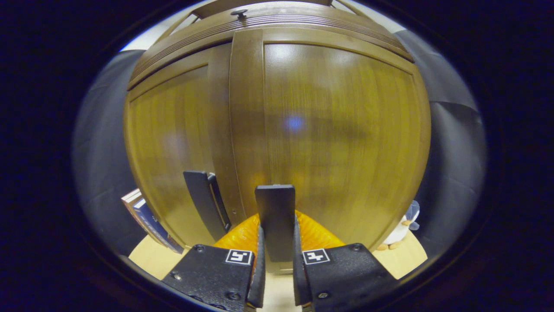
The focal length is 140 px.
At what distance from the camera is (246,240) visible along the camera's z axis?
7.9 centimetres

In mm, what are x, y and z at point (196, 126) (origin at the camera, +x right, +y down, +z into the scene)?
(-78, -36, 113)

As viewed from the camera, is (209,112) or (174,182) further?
(174,182)

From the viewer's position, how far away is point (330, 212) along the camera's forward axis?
142 millimetres

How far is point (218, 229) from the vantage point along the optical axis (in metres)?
0.13

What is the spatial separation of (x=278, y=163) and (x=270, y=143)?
2.1 cm

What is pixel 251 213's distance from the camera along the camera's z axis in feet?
0.46

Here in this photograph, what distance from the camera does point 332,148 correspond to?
11.6 centimetres

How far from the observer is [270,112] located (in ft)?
0.35

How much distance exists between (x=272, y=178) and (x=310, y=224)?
0.190 ft

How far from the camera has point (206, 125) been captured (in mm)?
111

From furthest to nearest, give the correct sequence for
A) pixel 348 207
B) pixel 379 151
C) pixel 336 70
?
pixel 348 207 > pixel 379 151 > pixel 336 70

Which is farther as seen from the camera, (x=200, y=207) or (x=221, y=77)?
(x=200, y=207)

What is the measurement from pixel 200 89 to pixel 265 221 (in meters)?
0.14

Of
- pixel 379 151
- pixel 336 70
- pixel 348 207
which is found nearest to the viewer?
pixel 336 70

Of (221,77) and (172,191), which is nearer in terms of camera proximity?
(221,77)

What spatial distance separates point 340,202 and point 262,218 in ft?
0.29

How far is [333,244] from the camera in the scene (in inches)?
2.77

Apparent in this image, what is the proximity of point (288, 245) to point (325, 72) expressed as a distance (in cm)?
17.6

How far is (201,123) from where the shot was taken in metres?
0.11

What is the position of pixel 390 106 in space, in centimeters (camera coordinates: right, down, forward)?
(11.0, -5.9, 9.3)

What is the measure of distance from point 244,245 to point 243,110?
0.12 m

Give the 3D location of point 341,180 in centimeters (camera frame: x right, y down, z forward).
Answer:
(6.3, 2.4, 12.6)
